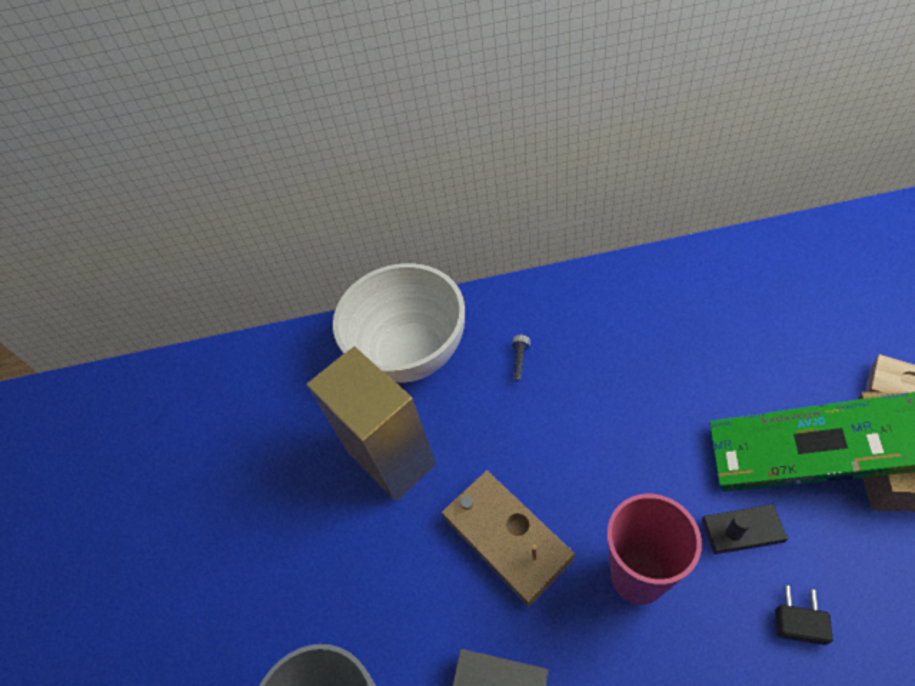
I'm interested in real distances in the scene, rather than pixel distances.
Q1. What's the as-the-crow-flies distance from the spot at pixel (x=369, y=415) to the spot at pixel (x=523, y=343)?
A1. ~22 centimeters

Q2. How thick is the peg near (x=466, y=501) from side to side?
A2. ~1 centimeter

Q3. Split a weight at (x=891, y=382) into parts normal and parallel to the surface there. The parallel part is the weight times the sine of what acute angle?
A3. ~0 deg

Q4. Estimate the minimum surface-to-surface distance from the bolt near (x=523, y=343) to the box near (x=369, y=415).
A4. ~12 centimeters

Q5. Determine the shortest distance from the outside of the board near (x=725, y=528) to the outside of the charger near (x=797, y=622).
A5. ~3 centimeters

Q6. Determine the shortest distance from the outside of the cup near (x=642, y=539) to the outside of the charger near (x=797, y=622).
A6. ~8 centimeters

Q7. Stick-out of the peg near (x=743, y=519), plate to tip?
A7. ~3 centimeters

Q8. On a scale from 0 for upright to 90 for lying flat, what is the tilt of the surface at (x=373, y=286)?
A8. ~11 deg

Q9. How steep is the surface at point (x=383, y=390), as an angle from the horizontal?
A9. ~0 deg

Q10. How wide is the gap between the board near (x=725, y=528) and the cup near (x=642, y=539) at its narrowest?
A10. ~4 centimeters

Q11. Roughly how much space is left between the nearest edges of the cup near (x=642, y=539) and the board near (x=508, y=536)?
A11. ~3 centimeters

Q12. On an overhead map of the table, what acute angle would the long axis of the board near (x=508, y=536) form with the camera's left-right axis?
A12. ~48 deg

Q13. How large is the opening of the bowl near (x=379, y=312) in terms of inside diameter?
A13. ~12 centimeters

